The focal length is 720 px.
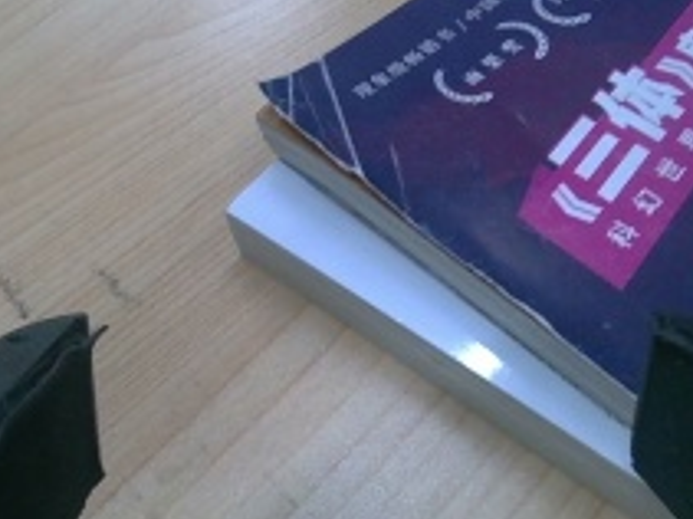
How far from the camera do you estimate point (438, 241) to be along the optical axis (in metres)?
0.135

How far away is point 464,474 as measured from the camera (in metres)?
0.140

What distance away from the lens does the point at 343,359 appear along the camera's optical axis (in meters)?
0.156

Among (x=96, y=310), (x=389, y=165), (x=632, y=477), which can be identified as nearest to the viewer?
(x=632, y=477)

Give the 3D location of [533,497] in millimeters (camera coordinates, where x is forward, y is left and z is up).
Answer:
(137, -36, -46)

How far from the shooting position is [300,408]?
0.150 m

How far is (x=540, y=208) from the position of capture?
5.53 inches

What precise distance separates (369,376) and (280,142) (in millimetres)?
55

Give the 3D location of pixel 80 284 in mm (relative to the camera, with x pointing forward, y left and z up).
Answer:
(173, 66, -6)

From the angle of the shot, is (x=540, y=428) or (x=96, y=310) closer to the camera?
(x=540, y=428)

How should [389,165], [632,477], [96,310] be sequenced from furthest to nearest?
1. [96,310]
2. [389,165]
3. [632,477]

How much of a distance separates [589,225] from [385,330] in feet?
0.144

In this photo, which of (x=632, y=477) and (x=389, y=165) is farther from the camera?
(x=389, y=165)

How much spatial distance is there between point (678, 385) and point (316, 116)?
0.092 m

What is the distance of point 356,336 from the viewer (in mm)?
159

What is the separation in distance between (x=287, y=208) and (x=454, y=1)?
0.065 meters

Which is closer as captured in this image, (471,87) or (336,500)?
(336,500)

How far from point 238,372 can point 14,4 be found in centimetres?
16.2

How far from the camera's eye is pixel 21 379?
2.95 inches

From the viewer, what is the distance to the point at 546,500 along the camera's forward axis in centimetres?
13.6

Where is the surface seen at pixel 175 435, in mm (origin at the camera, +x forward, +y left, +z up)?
(149, 37, -38)

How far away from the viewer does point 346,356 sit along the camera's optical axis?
156mm
